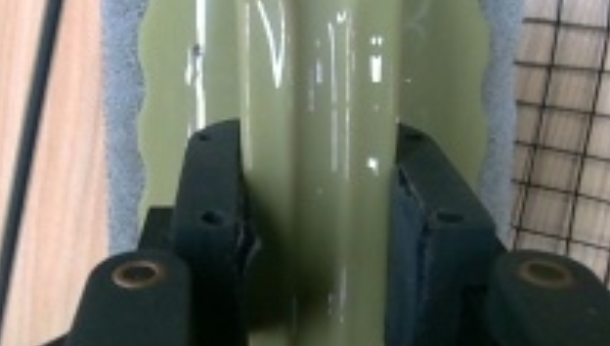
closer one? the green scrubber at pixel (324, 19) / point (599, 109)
green scrubber at pixel (324, 19)

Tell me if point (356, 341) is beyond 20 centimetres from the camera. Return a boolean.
False

